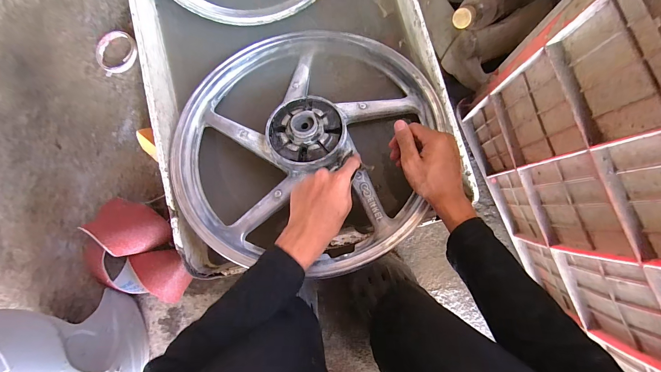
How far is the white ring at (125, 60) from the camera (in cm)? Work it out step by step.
Edges: (116, 30), (116, 74)
True size ≈ 9.4 cm
Apparent size = 74 - 30 = 44 px
Focal length ≈ 280 px
Distance = focal length · true size / apparent size = 280 · 9.4 / 44 = 59.8 cm
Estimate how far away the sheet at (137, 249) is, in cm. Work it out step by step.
Edges: (79, 227), (191, 280)
True size ≈ 22.0 cm
Apparent size = √((191 - 79)² + (280 - 227)²) = 124 px
Distance = focal length · true size / apparent size = 280 · 22.0 / 124 = 49.7 cm
